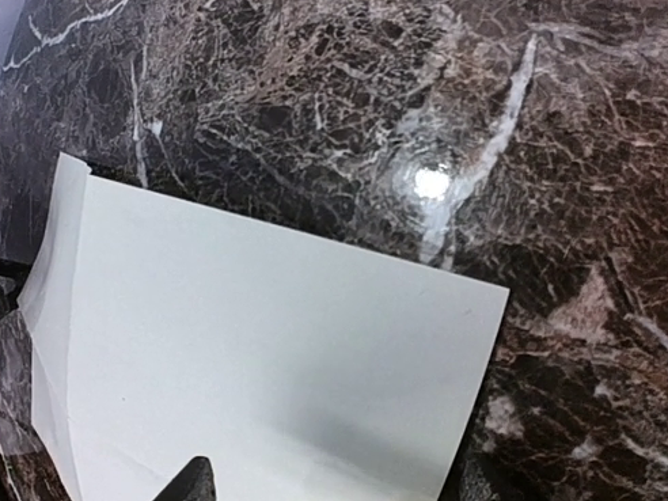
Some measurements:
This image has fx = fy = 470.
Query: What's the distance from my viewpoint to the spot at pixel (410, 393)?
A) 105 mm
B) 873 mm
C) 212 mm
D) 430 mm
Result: A) 105 mm
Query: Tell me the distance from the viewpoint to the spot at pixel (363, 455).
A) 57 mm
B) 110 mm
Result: B) 110 mm
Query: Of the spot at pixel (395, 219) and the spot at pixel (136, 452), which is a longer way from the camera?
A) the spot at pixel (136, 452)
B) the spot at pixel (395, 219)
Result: A) the spot at pixel (136, 452)
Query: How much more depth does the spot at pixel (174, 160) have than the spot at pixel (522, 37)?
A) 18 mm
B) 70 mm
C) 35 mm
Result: B) 70 mm
